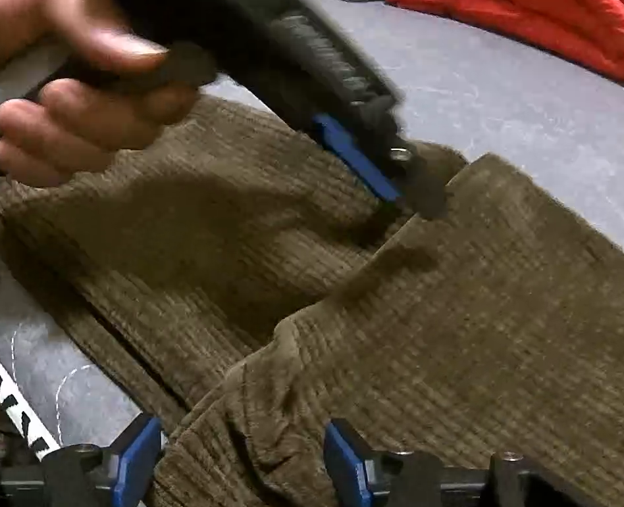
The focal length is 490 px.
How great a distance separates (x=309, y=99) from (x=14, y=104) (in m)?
0.123

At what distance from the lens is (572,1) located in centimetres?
72.1

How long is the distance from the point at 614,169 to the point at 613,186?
45 mm

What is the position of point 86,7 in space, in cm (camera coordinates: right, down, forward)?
(-8.5, -10.1, 16.3)

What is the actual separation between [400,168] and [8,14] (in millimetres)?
178

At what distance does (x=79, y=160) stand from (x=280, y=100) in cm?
8.9

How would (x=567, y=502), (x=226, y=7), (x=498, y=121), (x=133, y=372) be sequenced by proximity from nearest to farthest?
1. (x=567, y=502)
2. (x=226, y=7)
3. (x=133, y=372)
4. (x=498, y=121)

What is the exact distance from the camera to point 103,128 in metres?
0.185

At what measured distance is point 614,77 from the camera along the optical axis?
767mm

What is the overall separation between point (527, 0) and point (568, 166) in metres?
0.542

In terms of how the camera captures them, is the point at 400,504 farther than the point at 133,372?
No

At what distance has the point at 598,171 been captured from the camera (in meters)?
0.452

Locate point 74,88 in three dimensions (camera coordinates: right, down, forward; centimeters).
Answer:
(-9.4, -7.0, 17.6)

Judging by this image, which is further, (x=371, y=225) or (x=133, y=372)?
(x=371, y=225)

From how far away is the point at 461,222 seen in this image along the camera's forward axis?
25.0cm

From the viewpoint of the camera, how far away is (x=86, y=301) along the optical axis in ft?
0.837

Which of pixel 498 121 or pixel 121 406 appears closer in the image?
pixel 121 406

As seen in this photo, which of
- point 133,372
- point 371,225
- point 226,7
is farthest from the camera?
point 371,225

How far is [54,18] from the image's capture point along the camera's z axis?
16.4cm

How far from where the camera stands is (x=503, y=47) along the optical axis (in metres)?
0.797

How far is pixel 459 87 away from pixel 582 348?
46.8 centimetres

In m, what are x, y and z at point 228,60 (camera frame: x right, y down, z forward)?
(-0.031, -0.077, 0.181)

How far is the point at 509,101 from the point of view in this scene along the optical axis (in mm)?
573
